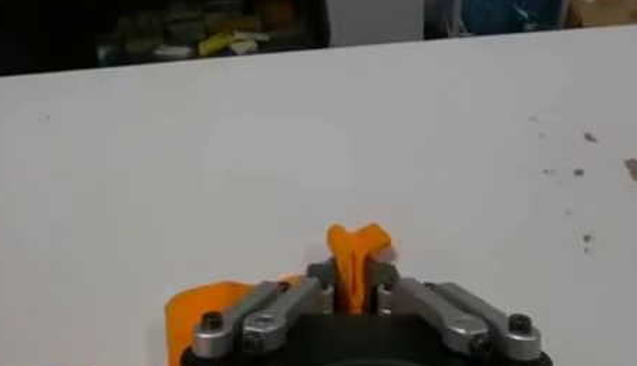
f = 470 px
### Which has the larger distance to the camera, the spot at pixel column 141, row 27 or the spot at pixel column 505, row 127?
the spot at pixel column 141, row 27

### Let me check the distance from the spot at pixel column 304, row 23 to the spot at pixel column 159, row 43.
21.4 inches

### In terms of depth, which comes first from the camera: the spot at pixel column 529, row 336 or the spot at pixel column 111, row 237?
the spot at pixel column 529, row 336

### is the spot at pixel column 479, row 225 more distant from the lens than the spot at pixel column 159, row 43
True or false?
false

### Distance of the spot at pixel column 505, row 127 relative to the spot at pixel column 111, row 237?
9.5 inches

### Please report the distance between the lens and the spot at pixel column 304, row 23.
65.8 inches

